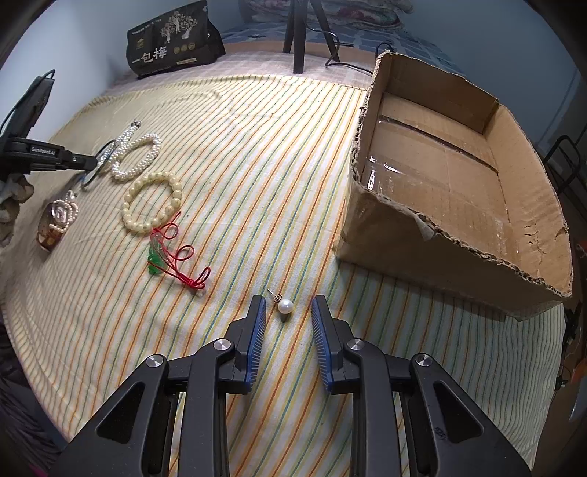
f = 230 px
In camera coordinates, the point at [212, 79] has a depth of 0.257 meters.
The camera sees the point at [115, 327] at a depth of 0.115 meters.
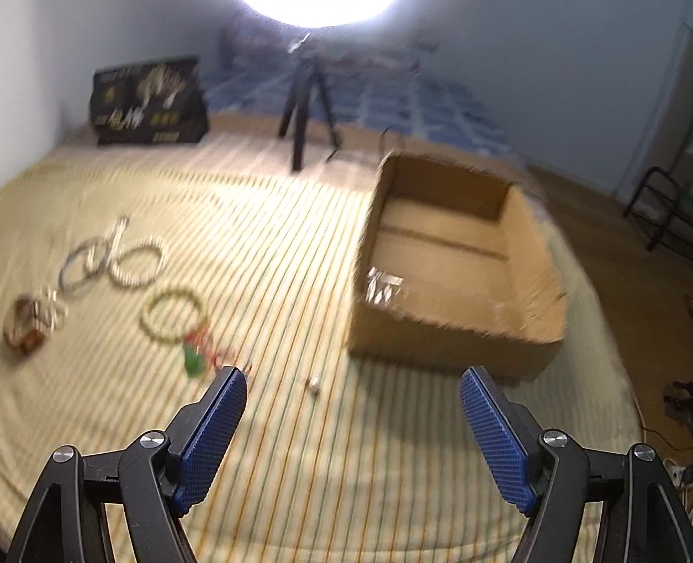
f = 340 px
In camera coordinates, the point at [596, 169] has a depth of 1.512 meters.
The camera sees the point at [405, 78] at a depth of 1.052 meters.
